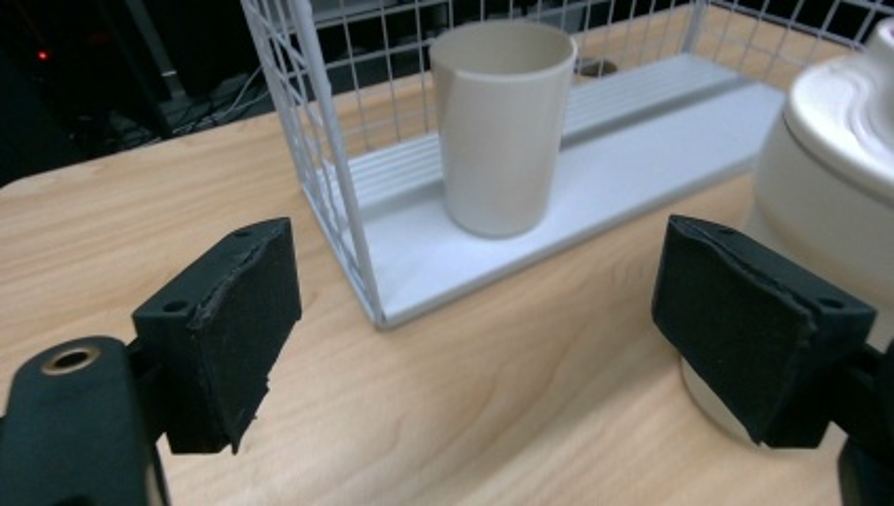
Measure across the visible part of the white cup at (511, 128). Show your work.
Real size ≈ 6.3 cm
Edges: (439, 128), (561, 128)
Size in the image = 561 − 439 = 122 px
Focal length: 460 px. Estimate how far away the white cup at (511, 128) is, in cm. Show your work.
Distance from the camera = focal length × real size / size in the image = 460 × 6.3 / 122 = 23.8 cm
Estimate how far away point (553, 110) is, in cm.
22.2
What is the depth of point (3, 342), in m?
0.26
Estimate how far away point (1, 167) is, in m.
0.72
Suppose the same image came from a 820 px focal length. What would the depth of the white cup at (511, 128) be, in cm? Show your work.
Distance from the camera = focal length × real size / size in the image = 820 × 6.3 / 122 = 42.3 cm
